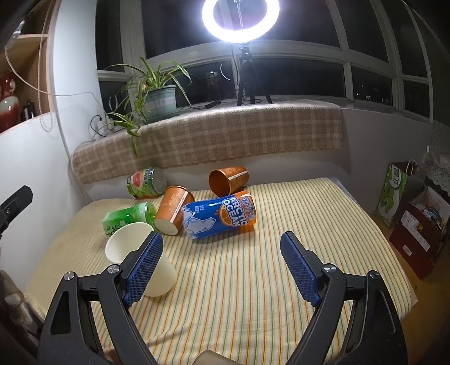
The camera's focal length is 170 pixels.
To line the blue-orange packet at pixel <205, 218> up vertically with the white cup in the picture, must the blue-orange packet at pixel <205, 218> slide to the left? -> yes
Would a right-to-left scan of this photo reach the white cup before the blue-orange packet at pixel <205, 218>? -> no
